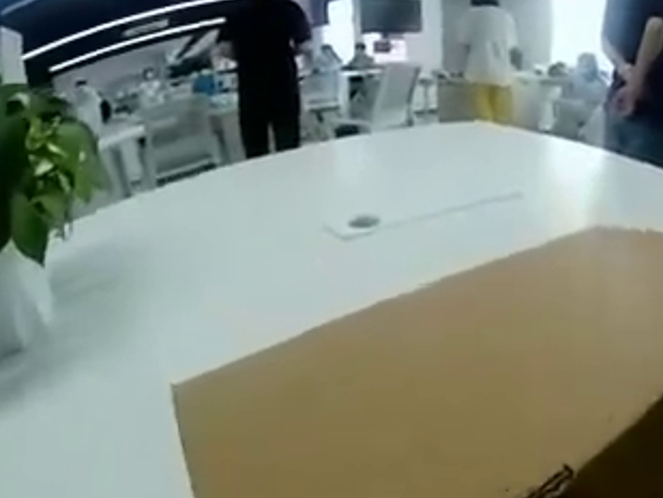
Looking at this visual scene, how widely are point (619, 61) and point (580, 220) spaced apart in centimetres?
130.5

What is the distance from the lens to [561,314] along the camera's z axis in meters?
0.14

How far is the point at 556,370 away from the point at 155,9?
22.799ft

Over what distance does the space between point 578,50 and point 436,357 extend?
568.5 cm

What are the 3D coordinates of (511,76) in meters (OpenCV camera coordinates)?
(1.439, -1.555, 3.495)

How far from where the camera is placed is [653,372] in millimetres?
96

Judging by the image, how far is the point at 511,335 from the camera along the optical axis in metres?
0.13

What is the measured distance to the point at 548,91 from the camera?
4.09m

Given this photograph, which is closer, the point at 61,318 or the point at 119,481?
the point at 119,481

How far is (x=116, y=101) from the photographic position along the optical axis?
5589mm

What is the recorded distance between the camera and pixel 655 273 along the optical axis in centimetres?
15.7

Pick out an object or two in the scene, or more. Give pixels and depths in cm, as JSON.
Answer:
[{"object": "brown cardboard box", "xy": [473, 443], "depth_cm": 9.1}, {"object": "white table", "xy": [43, 484], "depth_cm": 26.2}]

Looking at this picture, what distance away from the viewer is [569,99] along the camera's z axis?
12.495ft

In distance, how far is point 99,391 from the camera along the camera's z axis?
0.35m

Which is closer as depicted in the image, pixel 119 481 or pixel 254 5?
pixel 119 481

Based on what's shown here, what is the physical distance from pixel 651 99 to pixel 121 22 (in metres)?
6.49

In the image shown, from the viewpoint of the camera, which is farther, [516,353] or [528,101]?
[528,101]

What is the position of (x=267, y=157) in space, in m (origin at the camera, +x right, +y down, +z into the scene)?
(-0.162, -0.227, 1.103)
